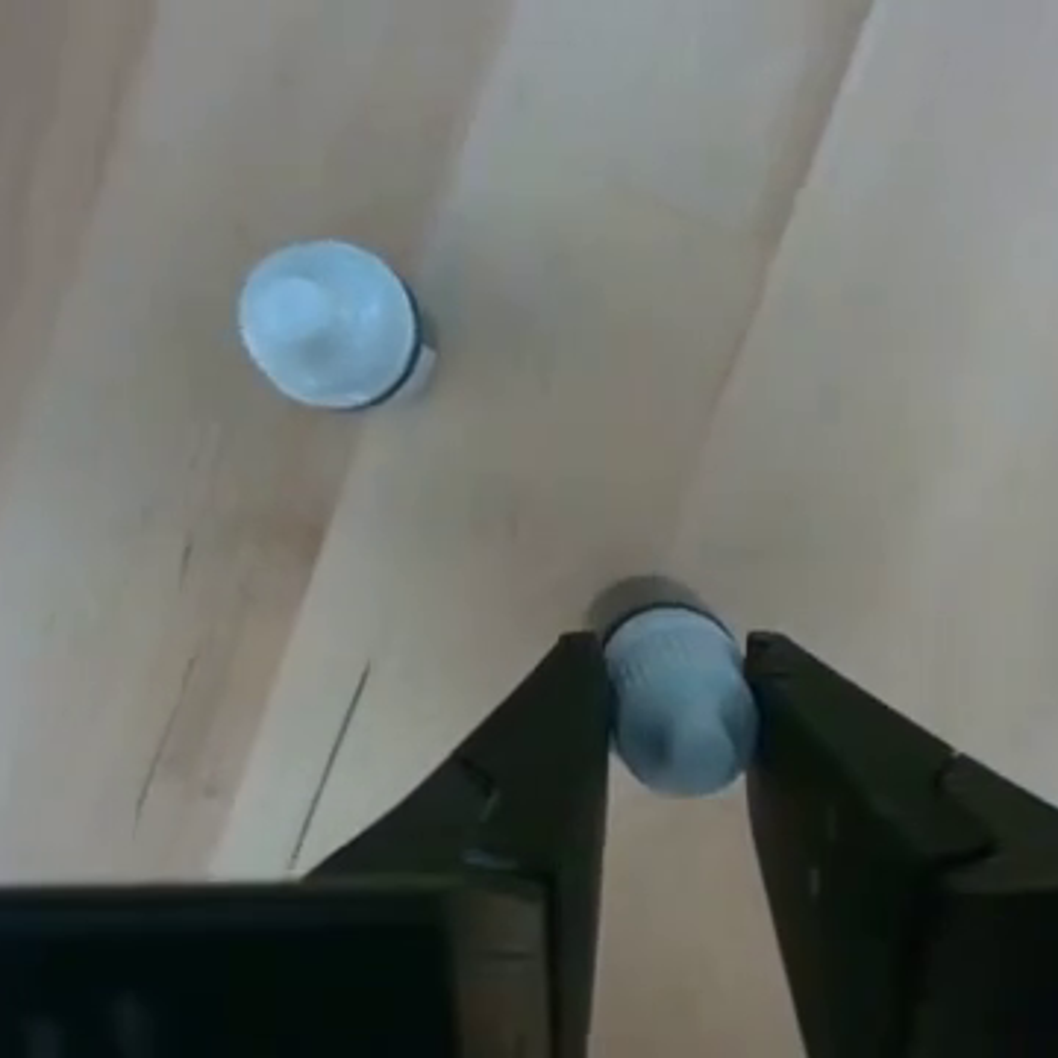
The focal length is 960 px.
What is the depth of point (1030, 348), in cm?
14.1
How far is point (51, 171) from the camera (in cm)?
12.7
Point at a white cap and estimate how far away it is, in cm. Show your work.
Position in the image: (327, 310)
Edge pixels: (302, 245), (356, 406)
Apparent size = √((356 − 302)² + (406 − 245)²) = 170 px
True size ≈ 1.7 cm
Distance = focal length × true size / apparent size = 960 × 1.7 / 170 = 9.6 cm
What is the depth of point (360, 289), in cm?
9.3
